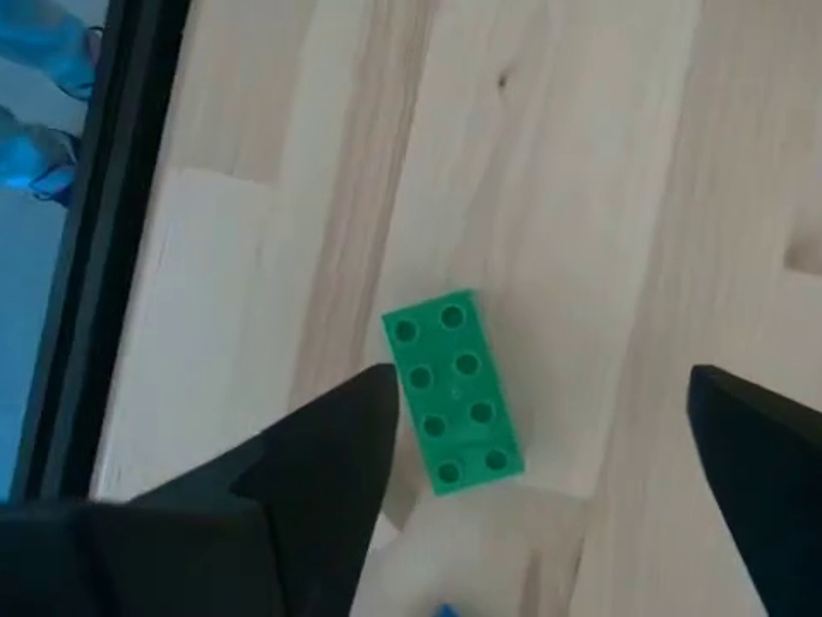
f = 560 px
Question: From the fingertips, how far forward (along the gripper axis) is the green block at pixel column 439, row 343 (millimetres)?
Answer: 64 millimetres.

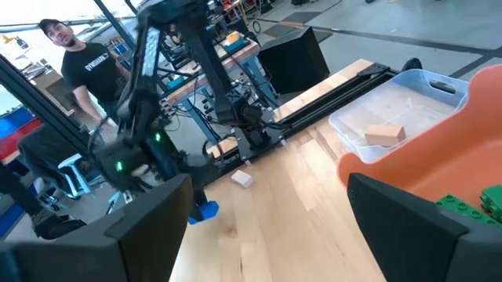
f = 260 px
Question: From the fingertips, how far forward (along the gripper axis) is the green block at pixel column 490, row 197 (millimetres)?
Answer: 154 millimetres.

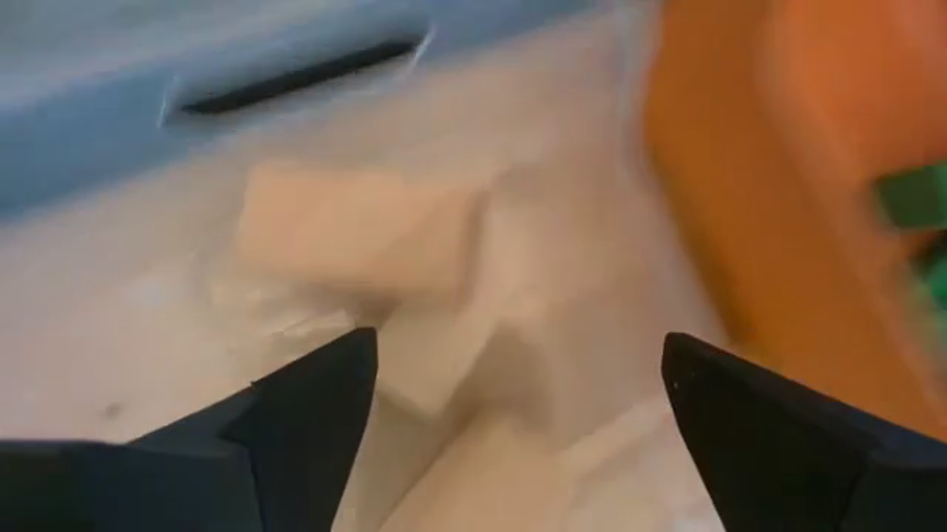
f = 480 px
Question: From the fingertips, how far forward (along the gripper axis) is the green block at pixel column 912, row 191 (millimetres)?
Answer: 86 millimetres.

